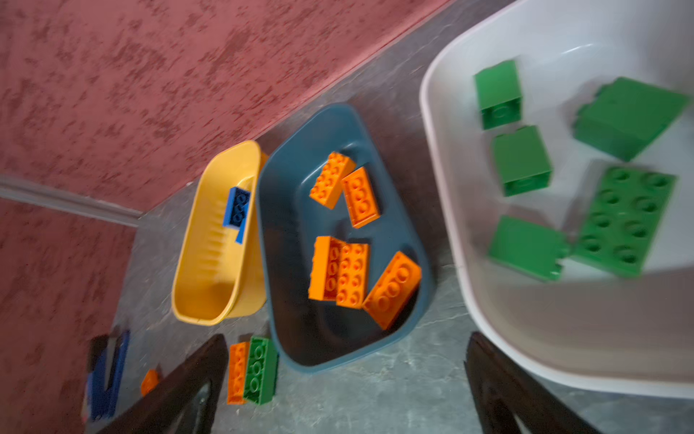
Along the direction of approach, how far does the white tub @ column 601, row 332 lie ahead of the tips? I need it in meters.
Approximately 0.046m.
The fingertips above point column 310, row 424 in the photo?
Yes.
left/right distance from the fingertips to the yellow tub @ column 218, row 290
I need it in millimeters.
Left by 204mm.
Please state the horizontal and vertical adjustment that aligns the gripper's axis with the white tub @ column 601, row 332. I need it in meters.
Right by 0.172m; down by 0.052m.
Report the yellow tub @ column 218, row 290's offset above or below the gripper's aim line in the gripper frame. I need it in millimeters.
Down by 206mm.
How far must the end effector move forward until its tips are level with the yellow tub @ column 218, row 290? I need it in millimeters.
Approximately 248mm.
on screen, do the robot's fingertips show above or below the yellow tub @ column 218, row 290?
Below.
